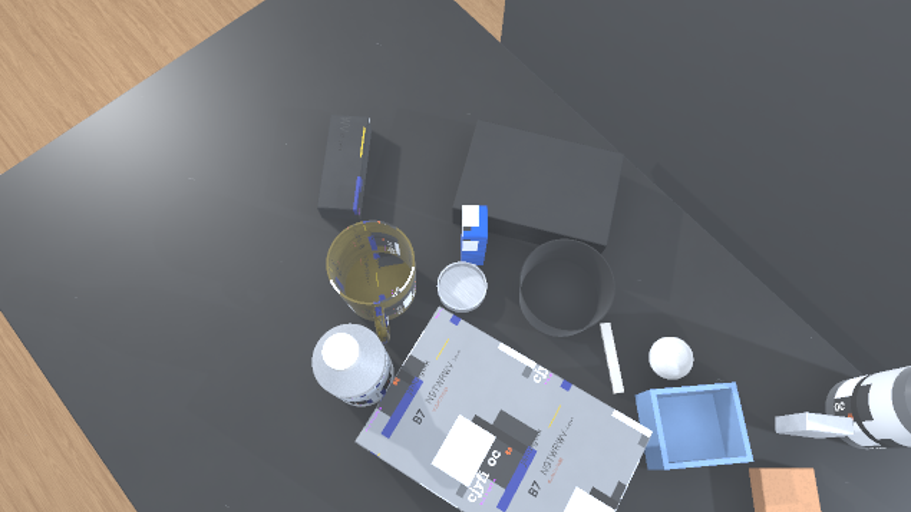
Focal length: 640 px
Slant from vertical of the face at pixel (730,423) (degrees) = 0
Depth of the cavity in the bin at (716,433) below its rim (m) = 0.05
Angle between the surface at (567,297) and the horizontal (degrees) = 0
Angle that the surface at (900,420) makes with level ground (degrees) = 90
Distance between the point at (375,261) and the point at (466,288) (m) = 0.11
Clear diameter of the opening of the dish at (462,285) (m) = 0.05
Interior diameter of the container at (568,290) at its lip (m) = 0.09
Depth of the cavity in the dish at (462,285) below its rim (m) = 0.01
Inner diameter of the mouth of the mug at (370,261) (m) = 0.08
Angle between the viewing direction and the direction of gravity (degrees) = 18
